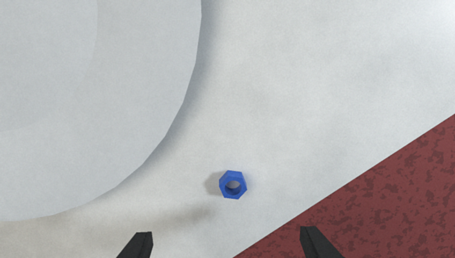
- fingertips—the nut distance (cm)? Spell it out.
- four centimetres
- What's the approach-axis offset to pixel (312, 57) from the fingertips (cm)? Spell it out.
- four centimetres
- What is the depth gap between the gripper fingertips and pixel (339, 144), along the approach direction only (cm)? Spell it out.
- four centimetres
